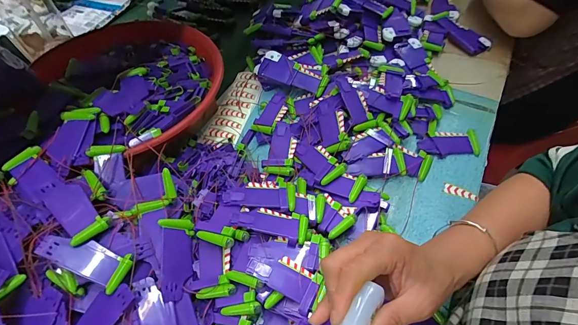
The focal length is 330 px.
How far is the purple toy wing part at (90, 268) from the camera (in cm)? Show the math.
Endpoints: (46, 235), (123, 279)
Real size ≈ 9.3 cm
Size in the image = √((123 − 46)² + (279 − 235)²) = 89 px
Distance from the camera = focal length × real size / size in the image = 330 × 9.3 / 89 = 34.5 cm
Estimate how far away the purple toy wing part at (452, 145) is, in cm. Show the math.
Endpoints: (417, 145), (478, 142)
Real size ≈ 9.2 cm
Size in the image = √((478 − 417)² + (145 − 142)²) = 61 px
Distance from the camera = focal length × real size / size in the image = 330 × 9.2 / 61 = 49.8 cm
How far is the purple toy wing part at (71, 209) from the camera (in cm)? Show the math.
Endpoints: (49, 182), (84, 229)
Real size ≈ 6.4 cm
Size in the image = √((84 − 49)² + (229 − 182)²) = 59 px
Distance from the camera = focal length × real size / size in the image = 330 × 6.4 / 59 = 35.8 cm
